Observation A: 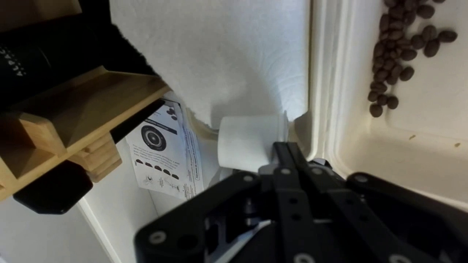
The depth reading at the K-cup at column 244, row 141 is 18 cm.
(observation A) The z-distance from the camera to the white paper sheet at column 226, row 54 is 18 cm.
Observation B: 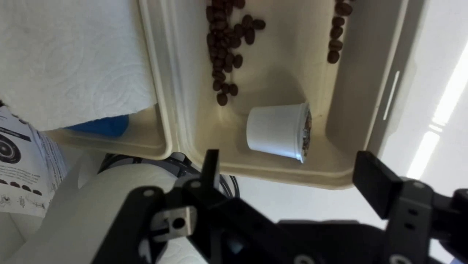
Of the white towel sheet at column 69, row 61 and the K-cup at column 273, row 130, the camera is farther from the K-cup.
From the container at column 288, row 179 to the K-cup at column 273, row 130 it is 4 cm.
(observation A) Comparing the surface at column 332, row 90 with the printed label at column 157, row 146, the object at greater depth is the printed label at column 157, row 146.
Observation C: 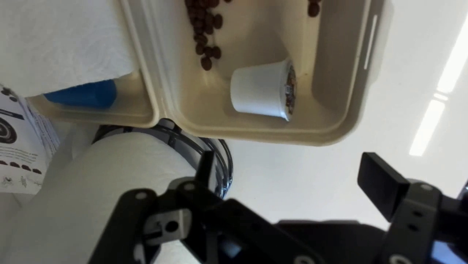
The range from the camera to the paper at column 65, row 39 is 18 cm.
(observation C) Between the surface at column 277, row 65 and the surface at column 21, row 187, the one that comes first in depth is the surface at column 277, row 65.
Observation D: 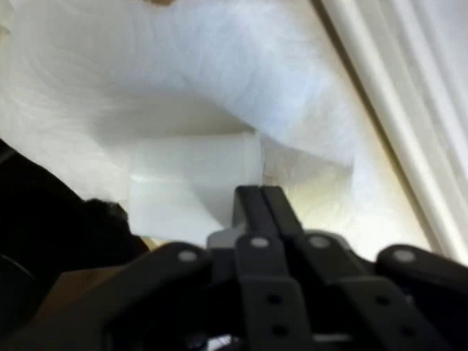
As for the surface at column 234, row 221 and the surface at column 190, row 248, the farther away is the surface at column 234, row 221.
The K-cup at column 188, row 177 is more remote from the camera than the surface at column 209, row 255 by 5 cm.
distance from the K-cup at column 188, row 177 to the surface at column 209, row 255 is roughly 6 cm
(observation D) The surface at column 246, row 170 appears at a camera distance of 17 cm.
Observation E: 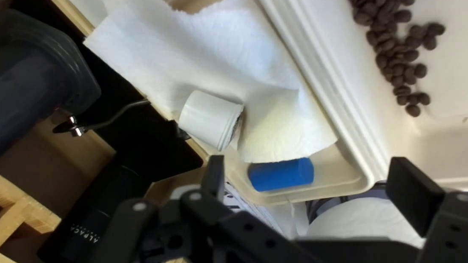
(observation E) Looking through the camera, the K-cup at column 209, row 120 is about 22 cm away.
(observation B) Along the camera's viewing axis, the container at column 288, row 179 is 22 cm out.
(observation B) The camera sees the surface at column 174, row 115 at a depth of 22 cm.
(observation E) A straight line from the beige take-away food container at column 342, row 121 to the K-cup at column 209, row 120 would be 10 cm long.
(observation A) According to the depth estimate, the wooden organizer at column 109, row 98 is 27 cm from the camera.
